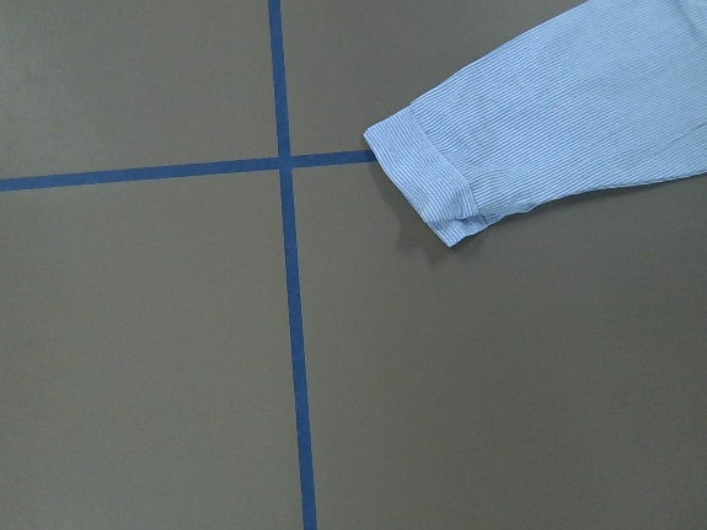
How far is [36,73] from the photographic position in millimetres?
456

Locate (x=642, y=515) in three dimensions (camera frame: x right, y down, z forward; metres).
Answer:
(0.215, 0.186, 0.427)

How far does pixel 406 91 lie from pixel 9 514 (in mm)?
443

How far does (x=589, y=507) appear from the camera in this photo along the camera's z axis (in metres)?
0.427

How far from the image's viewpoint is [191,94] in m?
0.456

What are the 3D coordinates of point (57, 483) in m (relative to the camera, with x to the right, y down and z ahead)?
(-0.221, 0.163, 0.421)

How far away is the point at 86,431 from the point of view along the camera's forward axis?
42.6 cm

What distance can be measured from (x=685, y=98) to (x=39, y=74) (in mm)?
521

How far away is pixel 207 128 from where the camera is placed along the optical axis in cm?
45.3

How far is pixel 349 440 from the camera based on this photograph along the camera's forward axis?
1.407 feet

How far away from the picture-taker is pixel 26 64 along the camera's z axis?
457mm

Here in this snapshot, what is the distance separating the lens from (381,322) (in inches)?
17.30

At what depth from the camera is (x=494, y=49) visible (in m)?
0.466

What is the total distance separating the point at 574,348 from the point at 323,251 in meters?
0.206

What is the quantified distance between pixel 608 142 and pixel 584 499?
0.904 ft

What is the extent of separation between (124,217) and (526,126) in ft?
1.069

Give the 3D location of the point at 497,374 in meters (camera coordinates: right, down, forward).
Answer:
(0.109, 0.083, 0.437)

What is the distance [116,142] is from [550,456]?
41.4 centimetres
